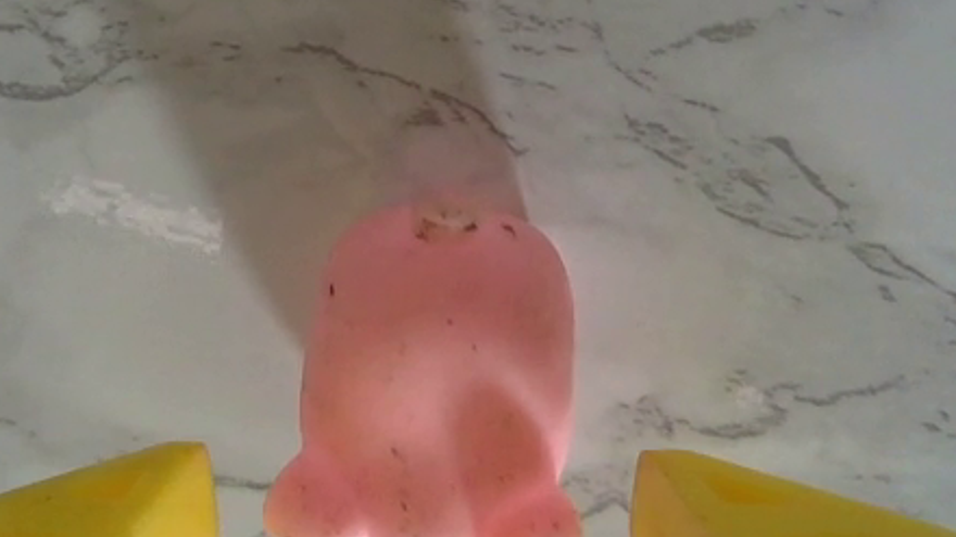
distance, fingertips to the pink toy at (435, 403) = 0.014 meters
